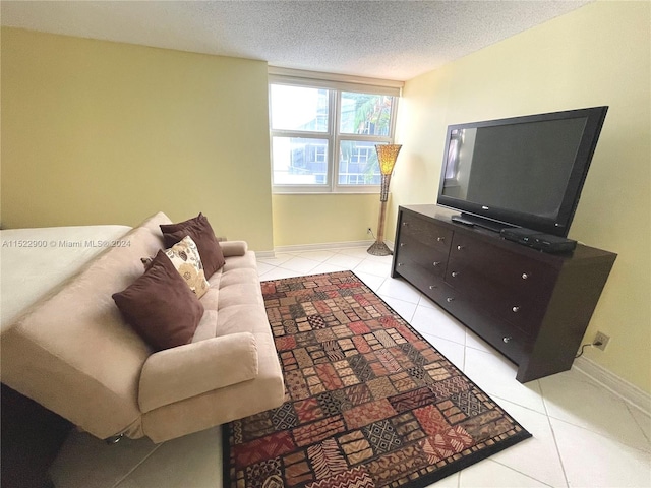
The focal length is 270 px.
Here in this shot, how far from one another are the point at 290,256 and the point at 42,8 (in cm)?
293

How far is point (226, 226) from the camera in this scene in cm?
320

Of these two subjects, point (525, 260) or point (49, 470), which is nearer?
point (49, 470)

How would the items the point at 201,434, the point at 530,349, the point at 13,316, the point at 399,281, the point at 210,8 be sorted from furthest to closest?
the point at 399,281, the point at 210,8, the point at 530,349, the point at 201,434, the point at 13,316

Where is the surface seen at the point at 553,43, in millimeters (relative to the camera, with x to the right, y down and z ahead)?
(1581, -1390, 1836)

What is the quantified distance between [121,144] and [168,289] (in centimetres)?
231

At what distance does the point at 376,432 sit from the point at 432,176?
8.77ft

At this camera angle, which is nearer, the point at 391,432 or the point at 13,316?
the point at 13,316

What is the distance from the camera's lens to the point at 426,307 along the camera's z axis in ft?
7.87

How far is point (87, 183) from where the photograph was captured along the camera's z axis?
2666 mm

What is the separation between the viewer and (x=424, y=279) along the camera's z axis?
2.50 meters

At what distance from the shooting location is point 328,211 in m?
3.73

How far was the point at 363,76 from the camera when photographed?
10.8ft

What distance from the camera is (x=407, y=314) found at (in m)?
2.29

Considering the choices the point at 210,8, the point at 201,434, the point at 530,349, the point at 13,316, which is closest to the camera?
the point at 13,316

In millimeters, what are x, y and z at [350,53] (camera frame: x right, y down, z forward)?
(240, -1834, 2551)

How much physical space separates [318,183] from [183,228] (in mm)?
2111

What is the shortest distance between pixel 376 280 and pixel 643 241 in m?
1.92

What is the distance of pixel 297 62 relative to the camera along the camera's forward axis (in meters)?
2.85

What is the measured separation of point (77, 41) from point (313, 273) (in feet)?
9.98

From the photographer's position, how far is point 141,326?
1071mm

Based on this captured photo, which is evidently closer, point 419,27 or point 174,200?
point 419,27

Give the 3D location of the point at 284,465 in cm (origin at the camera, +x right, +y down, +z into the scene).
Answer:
(-18, 96, 115)
